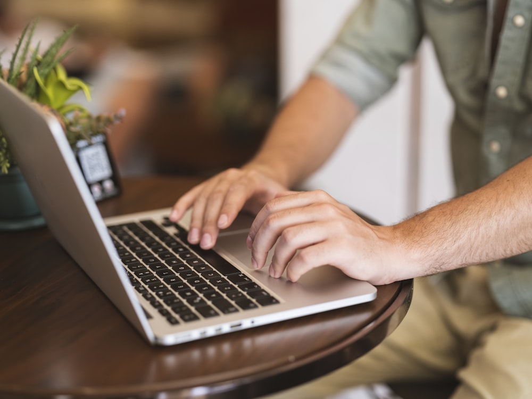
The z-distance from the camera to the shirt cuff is 1.60 meters.
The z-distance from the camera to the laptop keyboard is 1.07 meters.
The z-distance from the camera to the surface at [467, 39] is 1.53 meters.
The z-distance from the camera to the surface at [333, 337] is 0.95 meters.
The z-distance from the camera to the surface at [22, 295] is 1.06 meters.
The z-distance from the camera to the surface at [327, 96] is 1.58 meters.
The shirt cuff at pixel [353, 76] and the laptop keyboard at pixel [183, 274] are 0.64 meters apart.
